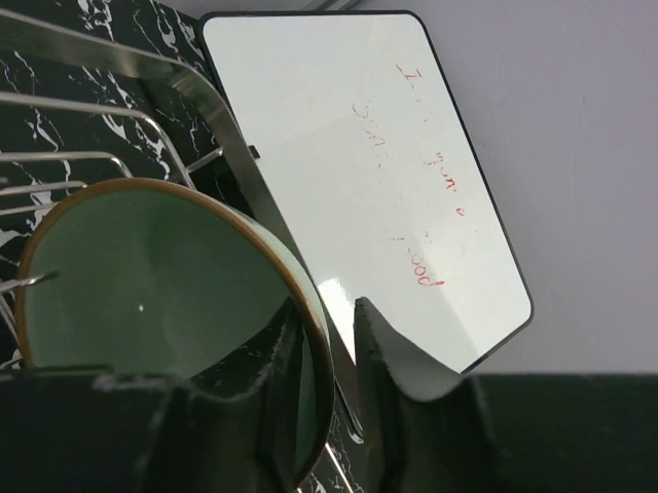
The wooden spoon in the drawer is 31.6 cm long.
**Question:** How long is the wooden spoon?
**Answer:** 31.6 cm

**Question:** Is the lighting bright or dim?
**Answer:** Dim

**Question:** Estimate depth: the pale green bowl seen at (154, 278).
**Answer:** Roughly 17.0 cm.

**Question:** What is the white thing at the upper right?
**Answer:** A whiteboard with red marks

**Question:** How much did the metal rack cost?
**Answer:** Can't tell from the photo

